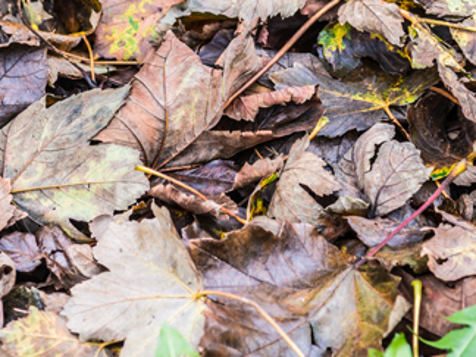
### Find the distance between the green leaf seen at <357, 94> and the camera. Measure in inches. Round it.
About 14 inches

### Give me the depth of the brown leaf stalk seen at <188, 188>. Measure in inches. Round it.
About 14 inches

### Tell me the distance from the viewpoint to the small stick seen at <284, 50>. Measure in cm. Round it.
About 37 centimeters

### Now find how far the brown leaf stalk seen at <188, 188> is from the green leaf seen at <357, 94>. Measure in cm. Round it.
About 10 centimeters

